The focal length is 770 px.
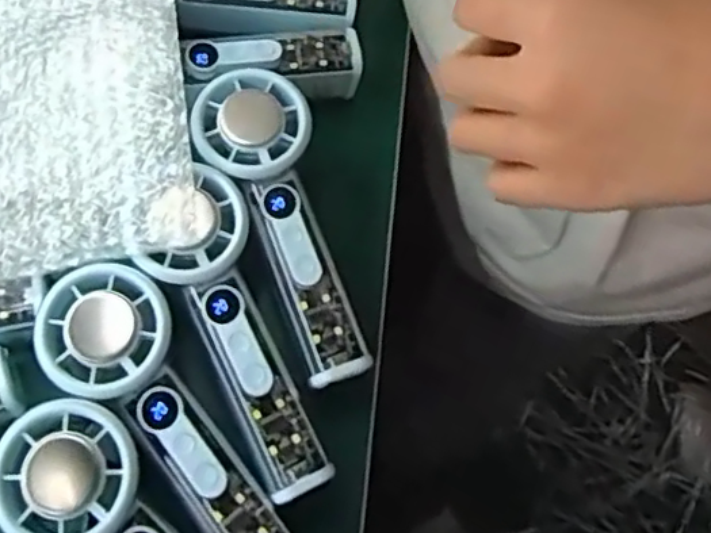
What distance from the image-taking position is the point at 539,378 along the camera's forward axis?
1.163m

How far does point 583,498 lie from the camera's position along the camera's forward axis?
1.121 m

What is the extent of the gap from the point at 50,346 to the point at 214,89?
5.60 inches

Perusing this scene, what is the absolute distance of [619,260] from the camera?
15.84 inches

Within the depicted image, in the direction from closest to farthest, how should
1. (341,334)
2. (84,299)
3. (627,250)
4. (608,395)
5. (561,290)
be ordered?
(84,299), (341,334), (627,250), (561,290), (608,395)

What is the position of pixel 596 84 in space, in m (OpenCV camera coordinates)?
(0.066, -0.052, 0.224)

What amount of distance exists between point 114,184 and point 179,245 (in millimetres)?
43

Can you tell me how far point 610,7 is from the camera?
0.725 feet

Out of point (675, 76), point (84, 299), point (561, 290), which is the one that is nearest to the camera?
point (675, 76)

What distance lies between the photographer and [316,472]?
33.5cm

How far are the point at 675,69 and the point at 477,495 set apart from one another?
3.114ft

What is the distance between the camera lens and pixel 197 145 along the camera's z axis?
35.3cm

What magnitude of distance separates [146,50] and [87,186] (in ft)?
0.238

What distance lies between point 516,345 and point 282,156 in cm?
86.2

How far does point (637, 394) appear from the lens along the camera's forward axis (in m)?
1.169

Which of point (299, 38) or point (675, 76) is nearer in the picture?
point (675, 76)

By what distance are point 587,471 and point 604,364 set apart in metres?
0.150

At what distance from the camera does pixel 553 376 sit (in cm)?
117.1

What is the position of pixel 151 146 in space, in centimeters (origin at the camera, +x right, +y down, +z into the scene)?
(-9.4, -5.5, 33.8)

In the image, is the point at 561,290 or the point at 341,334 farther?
the point at 561,290

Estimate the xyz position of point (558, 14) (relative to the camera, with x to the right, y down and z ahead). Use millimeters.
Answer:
(57, -73, 223)

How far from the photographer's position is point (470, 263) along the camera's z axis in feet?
1.711
